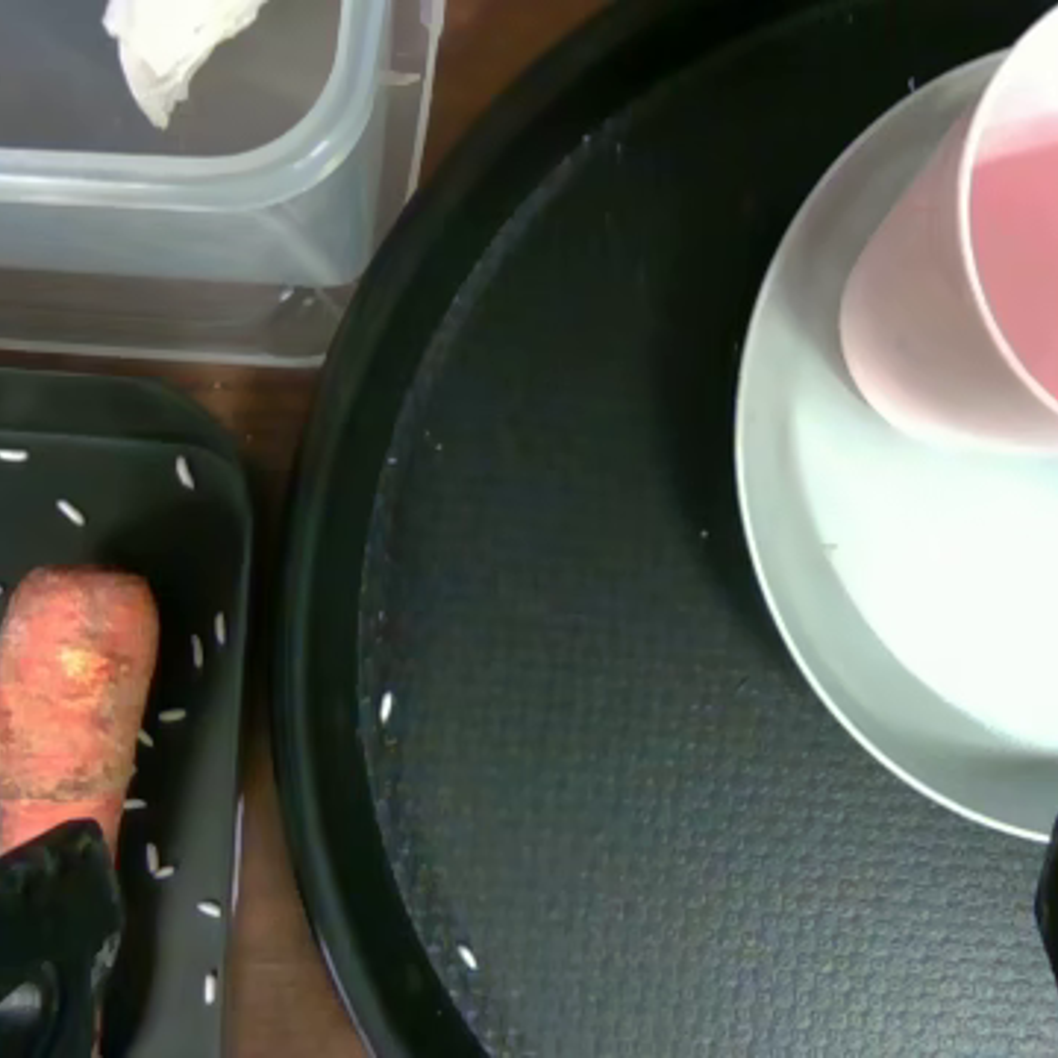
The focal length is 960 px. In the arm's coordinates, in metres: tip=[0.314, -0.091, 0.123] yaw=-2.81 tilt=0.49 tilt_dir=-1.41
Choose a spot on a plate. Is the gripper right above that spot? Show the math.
Plate: pixel (1027, 677)
Going straight down, the gripper lands at: (529, 686)
Error right in the image ≈ 0.124 m
Error up in the image ≈ 0.002 m
Image right, in the arm's axes = (cos(yaw), sin(yaw)) = (cos(-2.81), sin(-2.81)) = (-0.946, -0.326)
Image up, in the arm's axes = (-sin(yaw), cos(yaw)) = (0.326, -0.946)
Move = error right * image right + error up * image up = 0.124 * (-0.946, -0.326) + 0.002 * (0.326, -0.946) = (-0.117, -0.042) m
Goal = tip + move = (0.314, -0.091) + (-0.117, -0.042) = (0.197, -0.133) m
Length of the move = sqrt((-0.117)^2 + (-0.042)^2) = 0.124 m
Lined up (within 0.02 m)? 0.124 >= 0.02, so no
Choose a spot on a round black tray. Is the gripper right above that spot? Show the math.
Round black tray: pixel (530, 592)
Going straight down, the gripper lands at: (529, 686)
Error right in the image ≈ 0.000 m
Error up in the image ≈ 0.022 m
Image right, in the arm's axes = (cos(yaw), sin(yaw)) = (cos(-2.81), sin(-2.81)) = (-0.946, -0.326)
Image up, in the arm's axes = (-sin(yaw), cos(yaw)) = (0.326, -0.946)
Move = error right * image right + error up * image up = 0.000 * (-0.946, -0.326) + 0.022 * (0.326, -0.946) = (0.007, -0.021) m
Goal = tip + move = (0.314, -0.091) + (0.007, -0.021) = (0.321, -0.112) m
Length of the move = sqrt(0.007^2 + (-0.021)^2) = 0.022 m
Lined up (within 0.02 m)? 0.022 >= 0.02, so no
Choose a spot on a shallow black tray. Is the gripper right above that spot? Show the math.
Shallow black tray: pixel (207, 677)
Going straight down, the gripper lands at: (529, 686)
Error right in the image ≈ -0.075 m
Error up in the image ≈ 0.001 m
Image right, in the arm's axes = (cos(yaw), sin(yaw)) = (cos(-2.81), sin(-2.81)) = (-0.946, -0.326)
Image up, in the arm's axes = (-sin(yaw), cos(yaw)) = (0.326, -0.946)
Move = error right * image right + error up * image up = -0.075 * (-0.946, -0.326) + 0.001 * (0.326, -0.946) = (0.071, 0.024) m
Goal = tip + move = (0.314, -0.091) + (0.071, 0.024) = (0.385, -0.067) m
Length of the move = sqrt(0.071^2 + 0.024^2) = 0.075 m
Lined up (within 0.02 m)? 0.075 >= 0.02, so no
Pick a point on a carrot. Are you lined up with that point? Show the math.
Carrot: pixel (72, 706)
Going straight down, the gripper lands at: (529, 686)
Error right in the image ≈ -0.092 m
Error up in the image ≈ -0.001 m
Image right, in the arm's axes = (cos(yaw), sin(yaw)) = (cos(-2.81), sin(-2.81)) = (-0.946, -0.326)
Image up, in the arm's axes = (-sin(yaw), cos(yaw)) = (0.326, -0.946)
Move = error right * image right + error up * image up = -0.092 * (-0.946, -0.326) + (-0.001) * (0.326, -0.946) = (0.087, 0.031) m
Goal = tip + move = (0.314, -0.091) + (0.087, 0.031) = (0.401, -0.060) m
Length of the move = sqrt(0.087^2 + 0.031^2) = 0.092 m
Lined up (within 0.02 m)? 0.092 >= 0.02, so no
